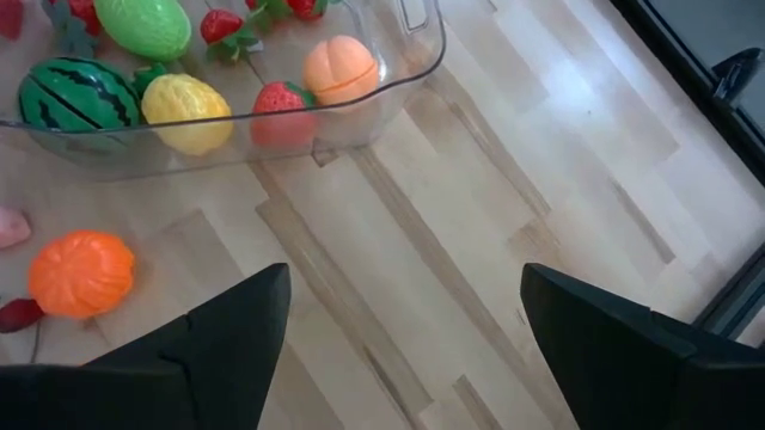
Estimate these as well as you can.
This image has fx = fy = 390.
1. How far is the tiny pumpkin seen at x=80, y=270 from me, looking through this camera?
Roughly 215 millimeters
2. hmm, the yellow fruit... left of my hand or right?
Left
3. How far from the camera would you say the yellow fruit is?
Roughly 237 millimeters
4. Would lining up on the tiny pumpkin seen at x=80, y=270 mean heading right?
Nope
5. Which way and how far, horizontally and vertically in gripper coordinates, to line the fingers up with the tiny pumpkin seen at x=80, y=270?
Left by 179 millimeters / down by 49 millimeters
